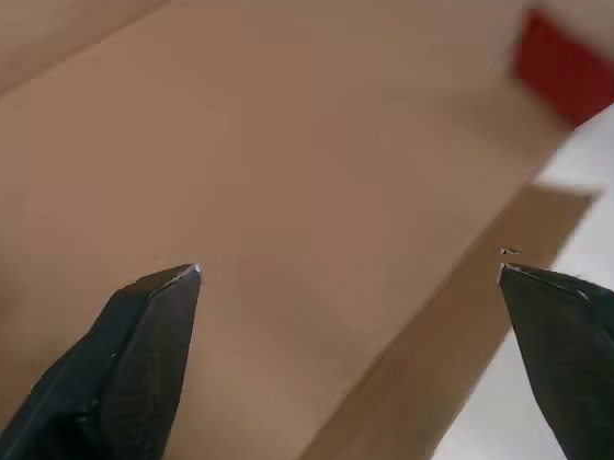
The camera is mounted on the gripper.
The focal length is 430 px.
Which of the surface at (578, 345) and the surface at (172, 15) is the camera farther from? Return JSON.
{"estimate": "surface at (172, 15)"}
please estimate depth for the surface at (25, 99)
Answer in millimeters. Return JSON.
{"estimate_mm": 198}
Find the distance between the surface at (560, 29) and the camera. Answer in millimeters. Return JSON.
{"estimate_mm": 191}
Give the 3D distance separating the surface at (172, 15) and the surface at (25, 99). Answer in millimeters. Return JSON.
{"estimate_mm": 86}
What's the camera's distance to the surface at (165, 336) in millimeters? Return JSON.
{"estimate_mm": 77}
